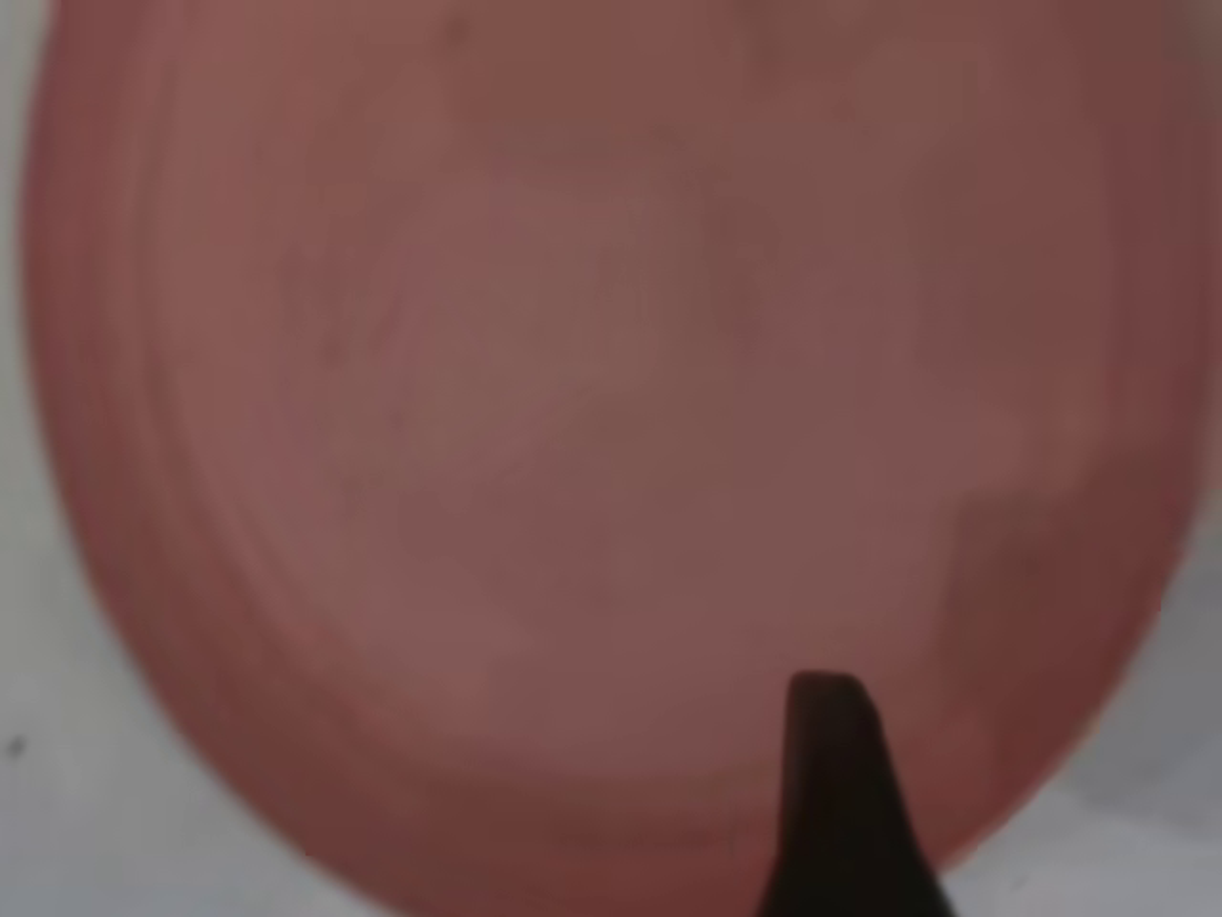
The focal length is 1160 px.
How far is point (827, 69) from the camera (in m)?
0.170
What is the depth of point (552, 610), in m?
0.210
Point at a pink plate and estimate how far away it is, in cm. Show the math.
Pixel: (541, 377)
Opposite edges: (56, 458), (1196, 458)
Apparent size = 1196 - 56 = 1140 px
Physical size ≈ 20.4 cm
Depth = focal length * physical size / apparent size = 1160 * 20.4 / 1140 = 20.8 cm
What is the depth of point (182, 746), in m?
0.275
